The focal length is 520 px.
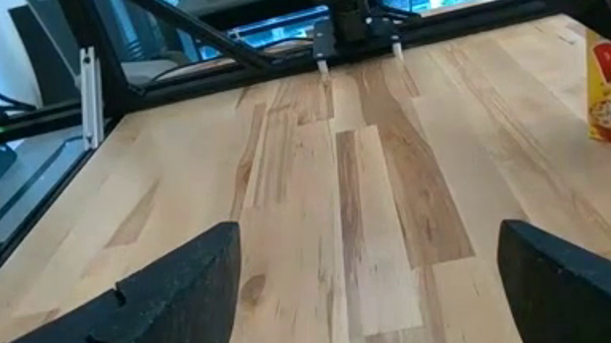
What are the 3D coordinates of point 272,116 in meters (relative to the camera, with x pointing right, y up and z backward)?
(-0.039, 0.068, -0.632)

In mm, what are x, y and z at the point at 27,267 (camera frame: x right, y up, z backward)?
(-248, -86, -473)

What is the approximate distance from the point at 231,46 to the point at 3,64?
2.85 meters

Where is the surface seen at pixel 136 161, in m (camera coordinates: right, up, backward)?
(-0.200, 0.013, -0.621)

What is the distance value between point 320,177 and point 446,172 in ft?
0.38

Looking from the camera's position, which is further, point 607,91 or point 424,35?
point 424,35

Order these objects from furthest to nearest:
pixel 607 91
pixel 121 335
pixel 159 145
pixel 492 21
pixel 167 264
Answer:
pixel 492 21 > pixel 159 145 > pixel 607 91 > pixel 167 264 > pixel 121 335

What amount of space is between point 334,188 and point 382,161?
5.4cm

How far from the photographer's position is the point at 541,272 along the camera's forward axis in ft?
0.28

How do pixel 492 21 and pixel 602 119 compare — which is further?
pixel 492 21

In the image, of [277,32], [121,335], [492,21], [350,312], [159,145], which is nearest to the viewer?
[121,335]

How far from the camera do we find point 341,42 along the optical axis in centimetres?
74.0

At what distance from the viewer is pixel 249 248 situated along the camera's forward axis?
0.41 m

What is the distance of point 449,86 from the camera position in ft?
1.91

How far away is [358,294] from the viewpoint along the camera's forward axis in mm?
335

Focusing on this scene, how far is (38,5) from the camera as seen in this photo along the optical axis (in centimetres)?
139.0

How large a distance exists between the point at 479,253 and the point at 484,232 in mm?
22

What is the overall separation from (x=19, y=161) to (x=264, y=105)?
2888mm

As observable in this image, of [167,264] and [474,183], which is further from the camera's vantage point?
[474,183]

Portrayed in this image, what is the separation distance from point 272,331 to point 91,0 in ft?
1.90

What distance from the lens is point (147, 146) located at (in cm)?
65.1

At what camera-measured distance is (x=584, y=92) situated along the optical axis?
19.28 inches

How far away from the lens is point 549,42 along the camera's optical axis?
2.031 ft
